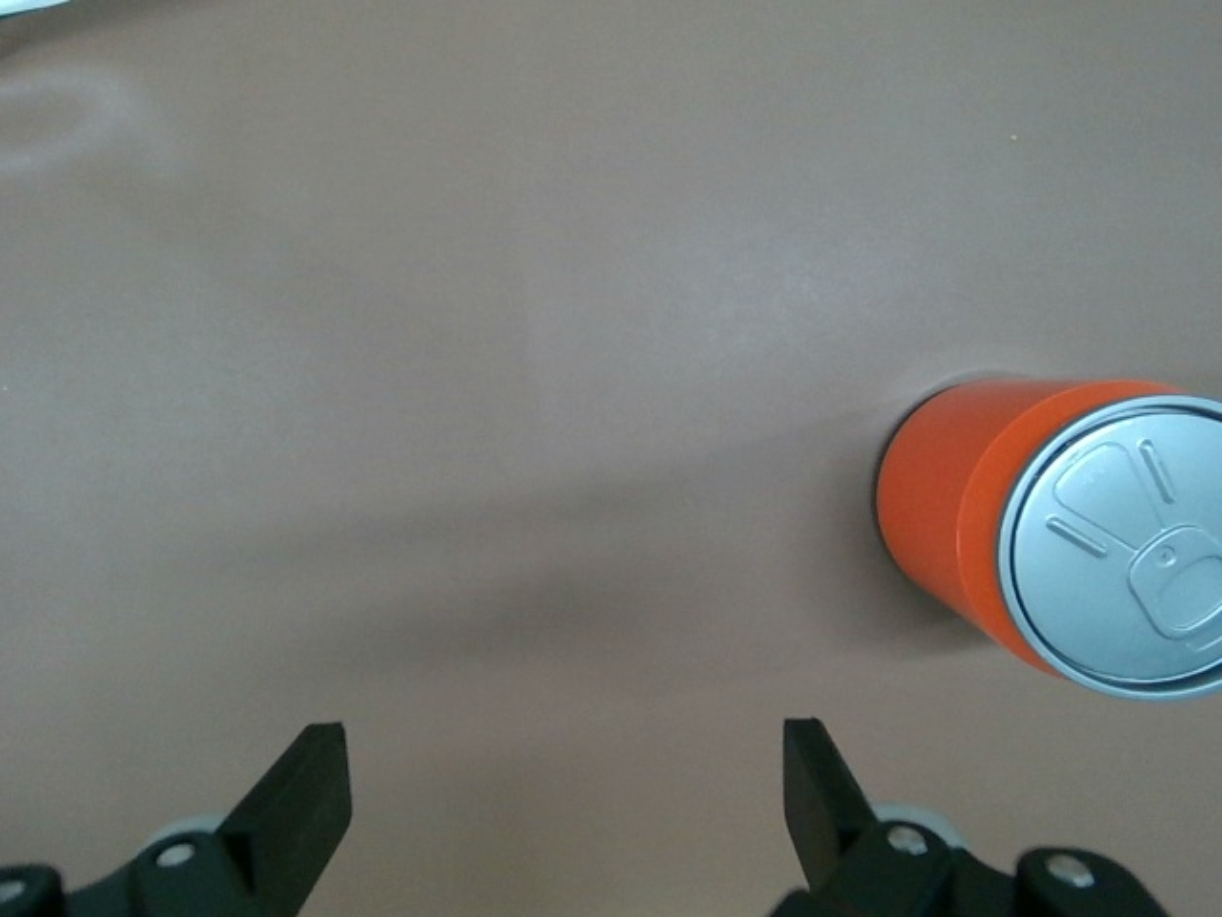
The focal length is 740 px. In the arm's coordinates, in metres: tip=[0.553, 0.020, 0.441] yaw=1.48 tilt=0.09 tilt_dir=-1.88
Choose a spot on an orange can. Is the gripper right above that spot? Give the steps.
Orange can: pixel (1068, 537)
Going straight down, the gripper lands at: (646, 481)
Offset right in the image ≈ 0.234 m
Offset up in the image ≈ -0.006 m
Image right, in the arm's axes = (cos(yaw), sin(yaw)) = (cos(1.48), sin(1.48)) = (0.091, 0.996)
Image up, in the arm's axes = (-sin(yaw), cos(yaw)) = (-0.996, 0.091)
Move = offset right · image right + offset up · image up = 0.234 · (0.091, 0.996) + (-0.006) · (-0.996, 0.091) = (0.027, 0.233) m
New position = tip + move = (0.553, 0.020) + (0.027, 0.233) = (0.580, 0.253) m
Distance to move = √(0.027² + 0.233²) = 0.235 m
Lined up (within 0.02 m)? 0.235 ≥ 0.02, so no
